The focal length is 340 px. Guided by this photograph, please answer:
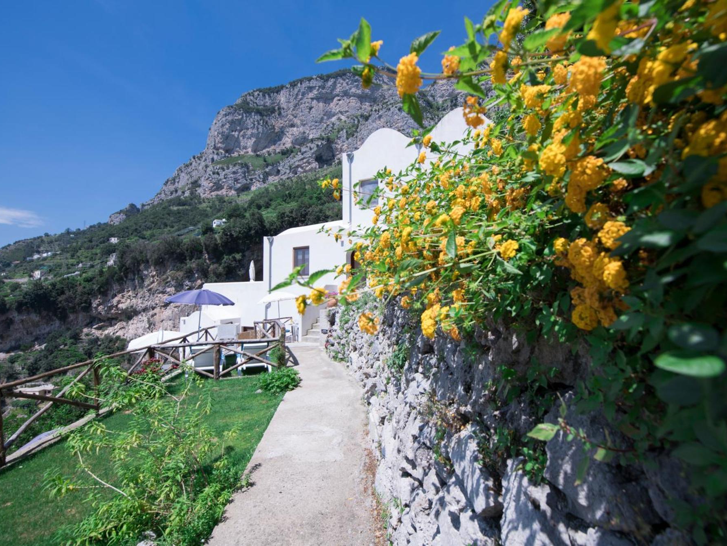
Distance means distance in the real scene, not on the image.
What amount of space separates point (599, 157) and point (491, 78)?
438mm

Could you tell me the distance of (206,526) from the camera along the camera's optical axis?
3.06 meters

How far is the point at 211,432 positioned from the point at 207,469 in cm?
38

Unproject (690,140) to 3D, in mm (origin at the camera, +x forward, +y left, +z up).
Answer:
(720, -707, 286)

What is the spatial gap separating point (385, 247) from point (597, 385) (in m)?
1.68

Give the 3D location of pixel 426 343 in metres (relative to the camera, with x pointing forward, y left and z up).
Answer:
(2.93, -0.54, -0.61)

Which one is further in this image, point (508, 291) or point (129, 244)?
point (129, 244)

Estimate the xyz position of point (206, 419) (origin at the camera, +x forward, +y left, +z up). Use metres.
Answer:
(5.71, 2.58, -2.41)

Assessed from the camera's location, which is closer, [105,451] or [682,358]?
[682,358]

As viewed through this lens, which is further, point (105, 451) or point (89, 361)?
point (89, 361)

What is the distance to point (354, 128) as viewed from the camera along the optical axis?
6209cm

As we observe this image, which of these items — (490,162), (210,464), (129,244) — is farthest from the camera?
(129,244)

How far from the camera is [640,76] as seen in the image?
794 millimetres

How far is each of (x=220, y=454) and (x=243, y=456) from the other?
307 mm

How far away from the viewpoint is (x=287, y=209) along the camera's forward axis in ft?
119

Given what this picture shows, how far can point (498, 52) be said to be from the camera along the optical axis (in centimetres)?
101

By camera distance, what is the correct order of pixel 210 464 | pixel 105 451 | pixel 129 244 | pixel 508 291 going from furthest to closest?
1. pixel 129 244
2. pixel 105 451
3. pixel 210 464
4. pixel 508 291

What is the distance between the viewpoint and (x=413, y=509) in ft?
8.32

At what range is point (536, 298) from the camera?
4.50ft

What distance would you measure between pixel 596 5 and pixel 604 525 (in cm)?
140

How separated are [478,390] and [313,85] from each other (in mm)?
90822

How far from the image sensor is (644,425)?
3.04 ft

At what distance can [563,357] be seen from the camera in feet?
4.64
